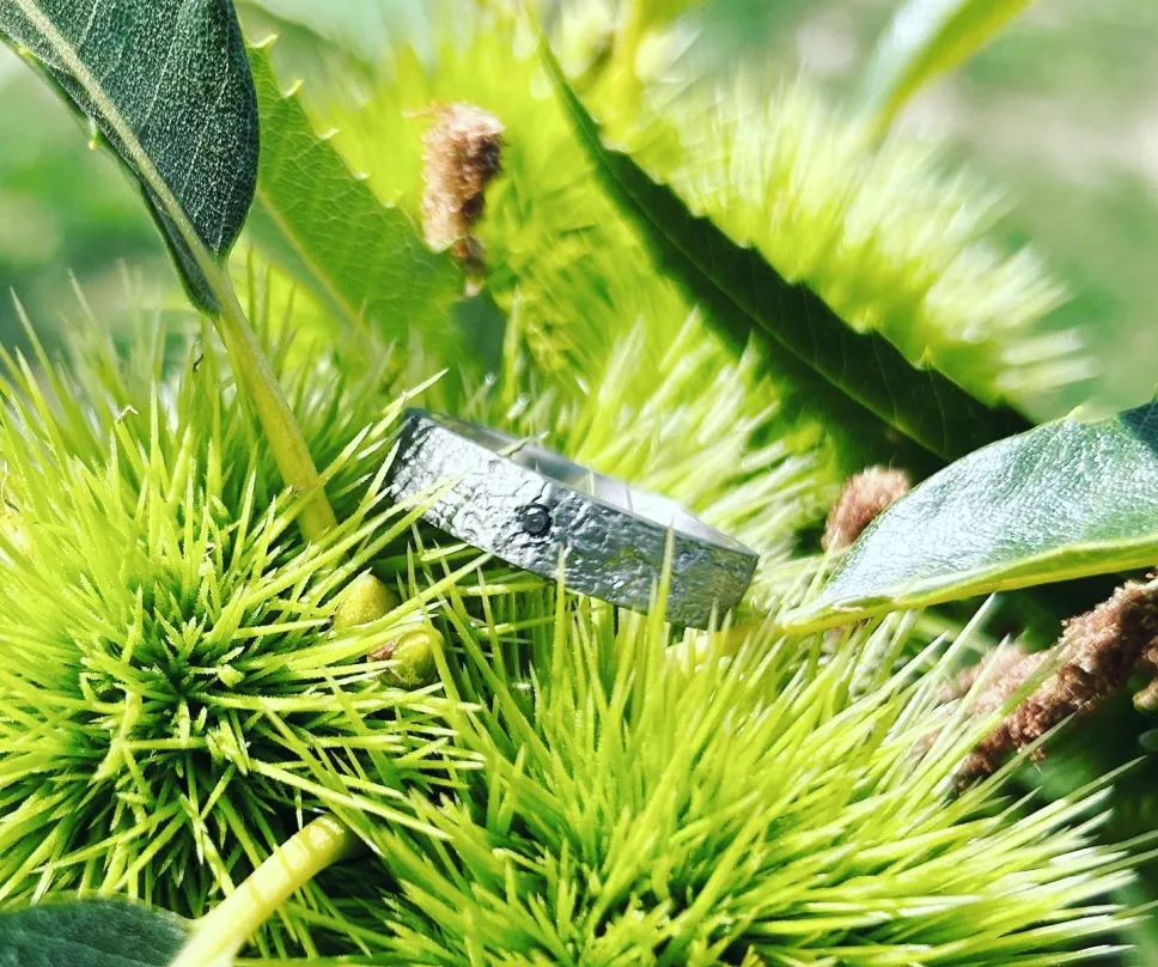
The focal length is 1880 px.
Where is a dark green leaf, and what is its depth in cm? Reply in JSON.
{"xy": [793, 321], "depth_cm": 12.3}
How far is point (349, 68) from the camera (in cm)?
15.1
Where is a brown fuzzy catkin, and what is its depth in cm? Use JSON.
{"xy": [458, 175], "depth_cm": 13.5}
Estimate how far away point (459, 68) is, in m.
0.146
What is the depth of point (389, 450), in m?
0.115
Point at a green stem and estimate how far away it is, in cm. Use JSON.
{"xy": [274, 413], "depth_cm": 10.8}
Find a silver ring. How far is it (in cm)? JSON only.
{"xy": [566, 521], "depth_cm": 10.8}
